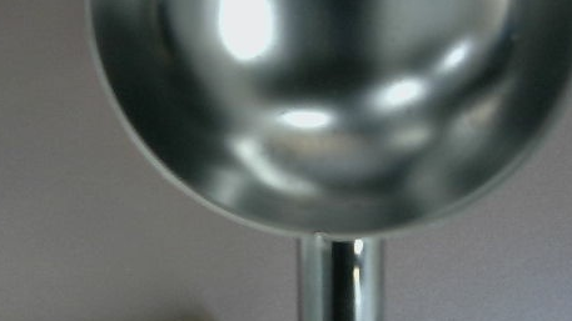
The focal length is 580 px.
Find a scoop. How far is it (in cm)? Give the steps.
Pixel: (341, 36)
Endpoints: (135, 137), (540, 137)
Span in pixels = 540 - 135 = 405 px
True span ≈ 9.6 cm
Distance = focal length * true span / span in pixels = 580 * 9.6 / 405 = 13.7 cm
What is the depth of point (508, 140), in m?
0.134
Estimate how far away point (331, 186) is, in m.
0.122
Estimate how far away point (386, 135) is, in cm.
12.6
